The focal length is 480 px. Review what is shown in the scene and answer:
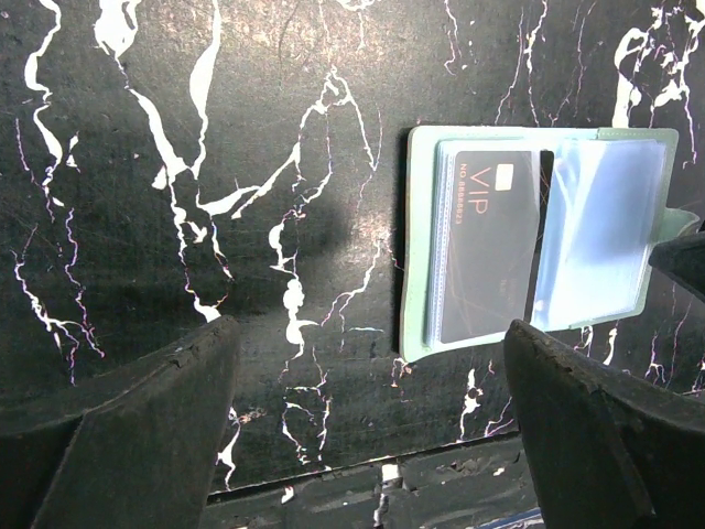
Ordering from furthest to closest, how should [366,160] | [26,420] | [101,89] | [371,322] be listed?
1. [371,322]
2. [366,160]
3. [101,89]
4. [26,420]

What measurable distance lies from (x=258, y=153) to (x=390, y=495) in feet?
0.612

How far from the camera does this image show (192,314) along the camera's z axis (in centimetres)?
18.4

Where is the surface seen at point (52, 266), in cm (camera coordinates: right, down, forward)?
(-10.0, 0.1, 16.3)

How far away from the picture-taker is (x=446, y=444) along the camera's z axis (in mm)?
252

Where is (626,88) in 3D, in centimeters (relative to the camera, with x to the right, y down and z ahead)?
(13.3, -8.6, 22.4)

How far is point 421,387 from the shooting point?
23.3 centimetres

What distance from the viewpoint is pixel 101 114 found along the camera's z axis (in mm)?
155

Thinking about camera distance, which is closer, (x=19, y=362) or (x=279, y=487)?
(x=19, y=362)

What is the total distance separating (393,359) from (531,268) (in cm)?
7.8

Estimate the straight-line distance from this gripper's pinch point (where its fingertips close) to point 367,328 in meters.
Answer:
0.064

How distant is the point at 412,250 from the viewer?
19.9cm

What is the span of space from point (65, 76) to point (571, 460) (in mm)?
174

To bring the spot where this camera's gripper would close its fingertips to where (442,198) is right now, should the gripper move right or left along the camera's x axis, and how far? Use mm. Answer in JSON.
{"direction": "right", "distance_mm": 31}

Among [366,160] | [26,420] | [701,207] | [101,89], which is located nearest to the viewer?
[26,420]

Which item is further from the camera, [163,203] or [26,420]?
[163,203]

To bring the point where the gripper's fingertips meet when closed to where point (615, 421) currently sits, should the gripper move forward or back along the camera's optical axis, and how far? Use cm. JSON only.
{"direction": "back", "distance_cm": 7.2}

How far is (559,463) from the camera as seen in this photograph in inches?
4.00

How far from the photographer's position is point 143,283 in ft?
0.574

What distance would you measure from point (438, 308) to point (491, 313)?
0.031 m

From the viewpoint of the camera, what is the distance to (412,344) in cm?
21.4

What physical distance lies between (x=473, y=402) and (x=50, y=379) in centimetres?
19.0

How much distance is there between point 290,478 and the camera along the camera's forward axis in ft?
0.733

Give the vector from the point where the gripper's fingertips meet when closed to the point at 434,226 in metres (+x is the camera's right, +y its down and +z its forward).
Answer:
(0.029, -0.035, 0.049)

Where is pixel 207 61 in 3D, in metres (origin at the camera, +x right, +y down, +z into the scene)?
(-0.048, -0.068, 0.161)

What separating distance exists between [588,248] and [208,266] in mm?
180

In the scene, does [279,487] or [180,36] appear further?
[279,487]
